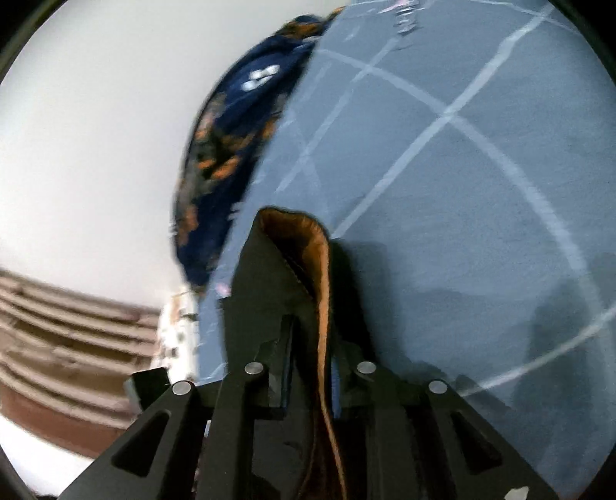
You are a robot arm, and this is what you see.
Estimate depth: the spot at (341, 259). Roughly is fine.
6 inches.
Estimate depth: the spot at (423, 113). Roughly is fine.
4 inches.
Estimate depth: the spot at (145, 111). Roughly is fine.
16 inches.
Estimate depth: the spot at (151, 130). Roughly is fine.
18 inches.
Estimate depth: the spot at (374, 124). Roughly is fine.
6 inches.
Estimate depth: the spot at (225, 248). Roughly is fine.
22 inches.
